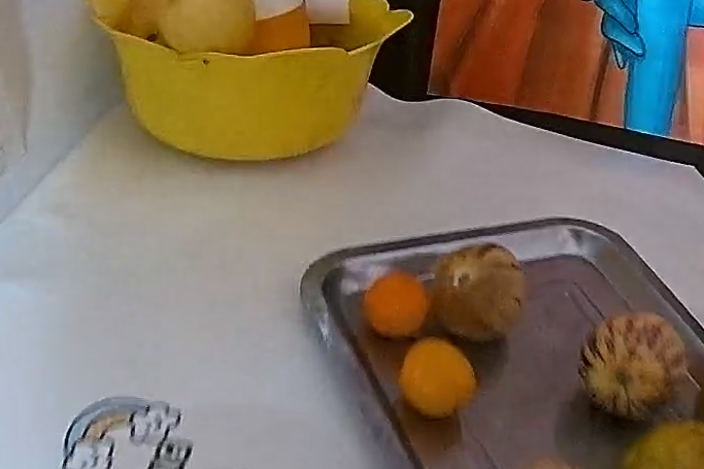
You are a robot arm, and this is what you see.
Of the small orange fruit at column 439, row 383 and the pale yellow fruit at column 204, row 11, the one with the larger depth is the pale yellow fruit.
Depth comparison of the metal tray at column 531, row 411 and the yellow bowl at column 285, row 104: the farther is the yellow bowl.
Width-wise, the small orange fruit at column 439, row 383 comes in at 3.5 centimeters.
